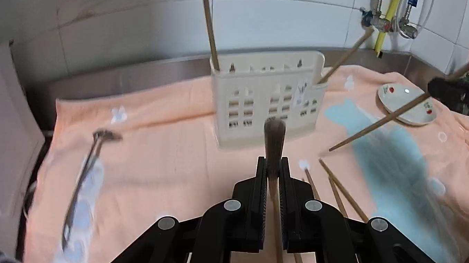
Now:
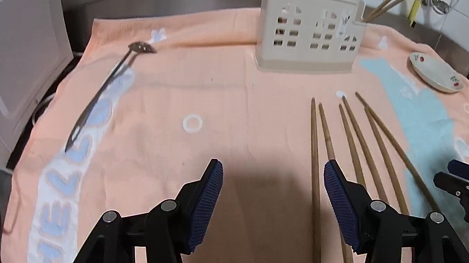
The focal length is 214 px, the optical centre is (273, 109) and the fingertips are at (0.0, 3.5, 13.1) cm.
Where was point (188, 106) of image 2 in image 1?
[157, 202]
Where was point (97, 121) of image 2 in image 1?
[82, 225]
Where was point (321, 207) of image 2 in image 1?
out of view
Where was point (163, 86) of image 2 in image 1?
[131, 183]
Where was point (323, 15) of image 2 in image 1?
[276, 90]
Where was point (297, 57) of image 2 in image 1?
[255, 133]
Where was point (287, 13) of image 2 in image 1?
[237, 97]
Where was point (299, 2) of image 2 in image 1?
[249, 83]
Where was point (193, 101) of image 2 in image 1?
[161, 197]
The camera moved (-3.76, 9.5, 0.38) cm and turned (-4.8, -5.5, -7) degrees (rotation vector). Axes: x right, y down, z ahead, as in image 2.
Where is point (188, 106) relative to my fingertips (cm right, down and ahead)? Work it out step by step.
In image 1: (157, 202)
Lens distortion: too large to triangulate
Depth ≈ 26.2 cm
Right of the camera ≈ -11.0 cm
Down from the camera ≈ -0.4 cm
From the fingertips = (right, down, depth) - fingertips = (-11.0, -0.4, 26.2) - (0.0, 3.5, 13.1) = (-11.0, -3.9, 13.1) cm
Between the fingers? no
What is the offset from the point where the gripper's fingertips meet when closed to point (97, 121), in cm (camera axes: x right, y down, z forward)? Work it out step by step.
In image 1: (82, 225)
Lens distortion: too large to triangulate
Depth ≈ 20.6 cm
Right of the camera ≈ -22.7 cm
Down from the camera ≈ 1.5 cm
From the fingertips = (right, down, depth) - fingertips = (-22.7, 1.5, 20.6) - (0.0, 3.5, 13.1) = (-22.7, -2.0, 7.5) cm
Between the fingers? no
